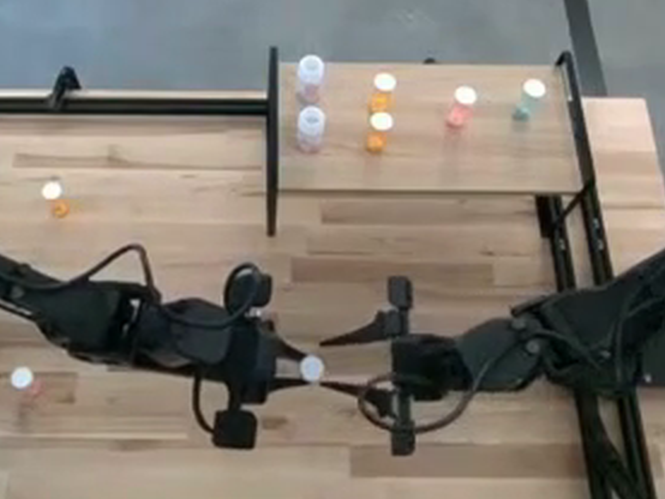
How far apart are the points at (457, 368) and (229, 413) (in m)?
0.236
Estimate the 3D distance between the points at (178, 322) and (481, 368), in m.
0.272
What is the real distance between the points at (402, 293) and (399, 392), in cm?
9.9
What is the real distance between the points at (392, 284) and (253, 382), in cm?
18.0
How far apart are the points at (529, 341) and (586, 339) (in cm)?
9.1
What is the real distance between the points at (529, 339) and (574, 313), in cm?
9.2
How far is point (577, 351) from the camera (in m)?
0.725
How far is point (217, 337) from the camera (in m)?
0.712
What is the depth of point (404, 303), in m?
0.777
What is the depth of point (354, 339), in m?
0.798
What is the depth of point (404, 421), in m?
0.750
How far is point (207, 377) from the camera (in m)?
0.799
